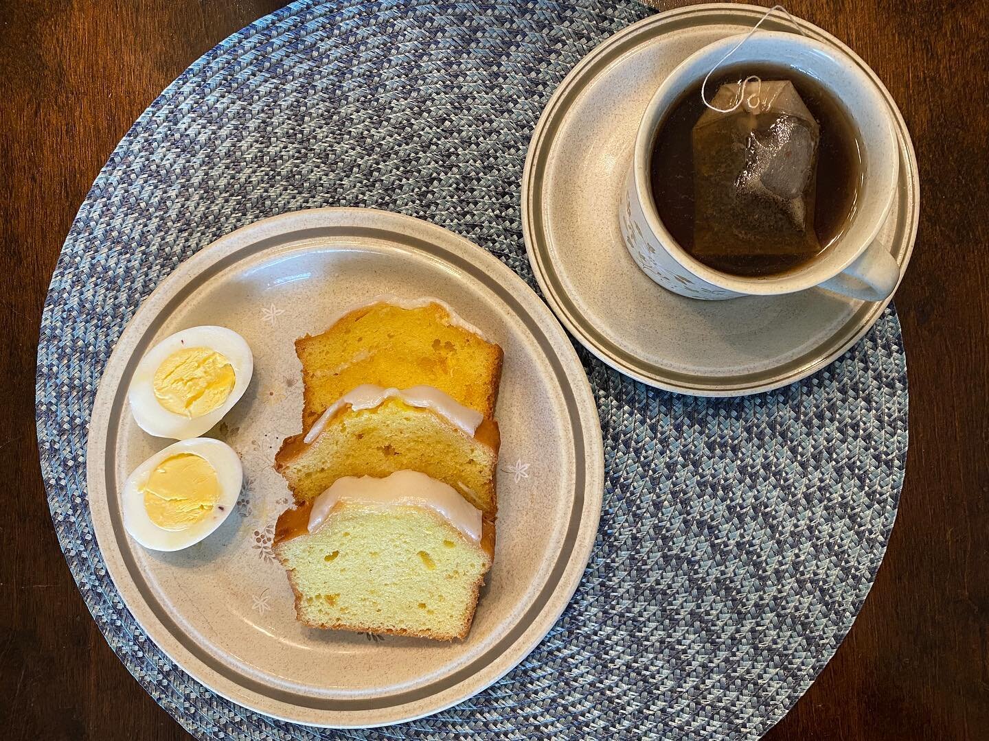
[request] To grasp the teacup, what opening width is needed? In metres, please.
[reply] approximately 0.093 metres
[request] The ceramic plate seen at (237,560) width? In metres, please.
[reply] approximately 0.212 metres
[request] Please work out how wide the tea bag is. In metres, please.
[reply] approximately 0.041 metres
